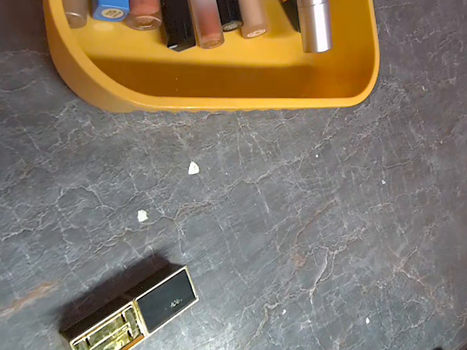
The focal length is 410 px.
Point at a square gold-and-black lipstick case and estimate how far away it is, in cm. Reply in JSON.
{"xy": [132, 317], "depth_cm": 22.9}
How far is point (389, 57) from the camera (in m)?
0.451
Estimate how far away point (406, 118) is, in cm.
45.4
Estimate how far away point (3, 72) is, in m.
0.227
